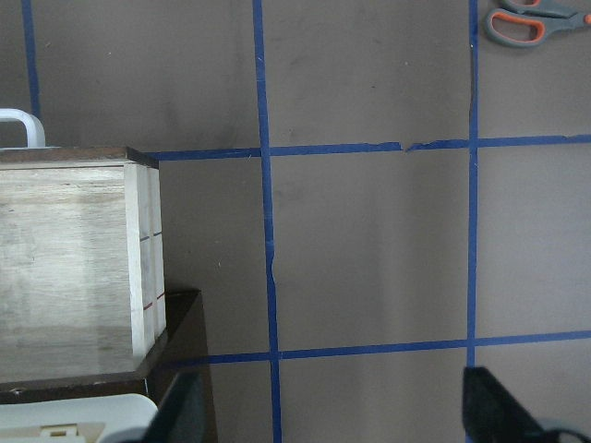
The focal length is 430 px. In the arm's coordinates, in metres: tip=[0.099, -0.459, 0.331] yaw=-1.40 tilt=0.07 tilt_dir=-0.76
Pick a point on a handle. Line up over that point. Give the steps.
Handle: at (35, 134)
Spot straight below the gripper: (293, 256)
Offset right in the picture ≈ -0.196 m
Offset up in the picture ≈ 0.119 m
Picture right, in the arm's axes = (cos(yaw), sin(yaw)) = (cos(-1.40), sin(-1.40)) = (0.170, -0.985)
Picture up, in the arm's axes = (-sin(yaw), cos(yaw)) = (0.985, 0.170)
Move = offset right · picture right + offset up · picture up = -0.196 · (0.170, -0.985) + 0.119 · (0.985, 0.170) = (0.084, 0.213) m
New position = tip + move = (0.099, -0.459) + (0.084, 0.213) = (0.183, -0.246) m
Length of the move = √(0.084² + 0.213²) = 0.229 m
Already lined up (within 0.02 m)? 0.229 ≥ 0.02, so no
